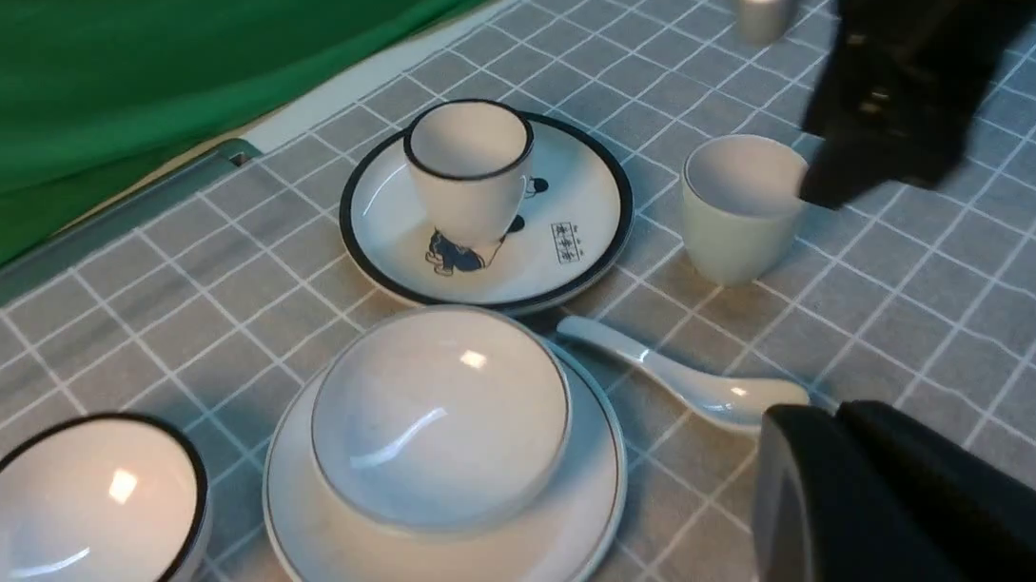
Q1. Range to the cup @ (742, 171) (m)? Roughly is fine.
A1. 0.52 m

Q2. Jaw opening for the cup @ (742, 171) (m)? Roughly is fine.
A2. 0.06 m

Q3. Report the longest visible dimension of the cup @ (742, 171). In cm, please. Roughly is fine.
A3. 9 cm

